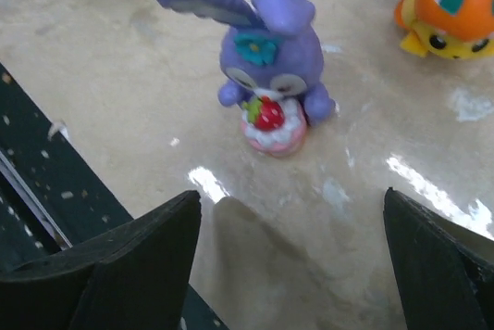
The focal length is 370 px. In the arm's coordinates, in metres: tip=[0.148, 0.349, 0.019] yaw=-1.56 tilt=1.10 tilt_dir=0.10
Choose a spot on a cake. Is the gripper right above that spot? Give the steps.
Cake: pixel (276, 137)
Going straight down, the gripper lands at: (295, 202)
Offset right in the picture ≈ -0.004 m
Offset up in the picture ≈ 0.023 m
Picture right, in the arm's axes = (cos(yaw), sin(yaw)) = (cos(-1.56), sin(-1.56)) = (0.011, -1.000)
Picture up, in the arm's axes = (-sin(yaw), cos(yaw)) = (1.000, 0.011)
Move = offset right · picture right + offset up · picture up = -0.004 · (0.011, -1.000) + 0.023 · (1.000, 0.011) = (0.023, 0.004) m
New position = tip + move = (0.148, 0.349) + (0.023, 0.004) = (0.171, 0.353) m
Length of the move = √(0.023² + 0.004²) = 0.023 m
Lined up (within 0.02 m)? 0.023 ≥ 0.02, so no
